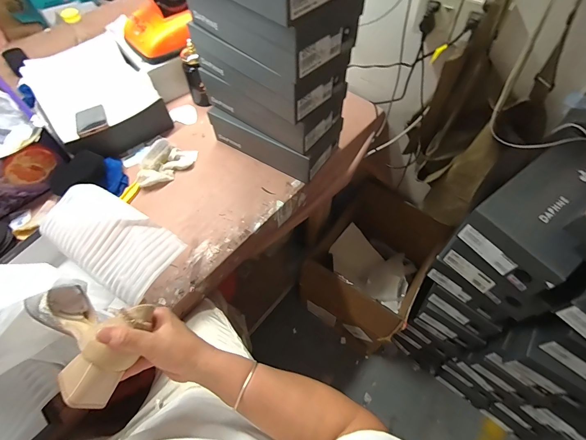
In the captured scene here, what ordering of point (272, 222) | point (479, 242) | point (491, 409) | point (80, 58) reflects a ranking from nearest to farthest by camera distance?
1. point (479, 242)
2. point (272, 222)
3. point (80, 58)
4. point (491, 409)

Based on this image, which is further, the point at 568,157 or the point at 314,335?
the point at 314,335

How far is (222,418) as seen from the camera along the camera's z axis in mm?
440

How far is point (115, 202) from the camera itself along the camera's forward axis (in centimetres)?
69.4

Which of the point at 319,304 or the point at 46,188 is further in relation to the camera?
the point at 319,304

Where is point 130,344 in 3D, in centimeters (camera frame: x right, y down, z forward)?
(-17.3, 13.2, 34.3)

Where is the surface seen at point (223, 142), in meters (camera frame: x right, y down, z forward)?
(-0.187, -0.208, 0.863)

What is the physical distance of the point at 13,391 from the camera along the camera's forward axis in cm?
46.7

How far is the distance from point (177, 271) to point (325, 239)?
1.840ft

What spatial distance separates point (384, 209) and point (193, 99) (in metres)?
0.966

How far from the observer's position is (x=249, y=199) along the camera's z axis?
762 mm

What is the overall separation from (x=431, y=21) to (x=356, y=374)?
3.651 feet

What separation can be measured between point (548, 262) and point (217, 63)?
69.4 cm

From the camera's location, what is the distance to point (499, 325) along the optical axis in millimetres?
721

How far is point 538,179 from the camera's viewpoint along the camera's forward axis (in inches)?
22.46

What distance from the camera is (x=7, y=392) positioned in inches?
18.24

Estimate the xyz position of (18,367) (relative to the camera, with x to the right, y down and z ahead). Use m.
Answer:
(-0.405, 0.218, 0.475)

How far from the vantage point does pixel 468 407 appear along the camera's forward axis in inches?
43.69

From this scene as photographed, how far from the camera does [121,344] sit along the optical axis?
0.341m

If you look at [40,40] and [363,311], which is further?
[40,40]

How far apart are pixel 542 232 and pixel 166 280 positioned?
0.679m

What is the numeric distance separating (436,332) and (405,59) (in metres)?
0.763

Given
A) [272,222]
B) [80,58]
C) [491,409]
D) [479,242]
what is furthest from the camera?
[491,409]
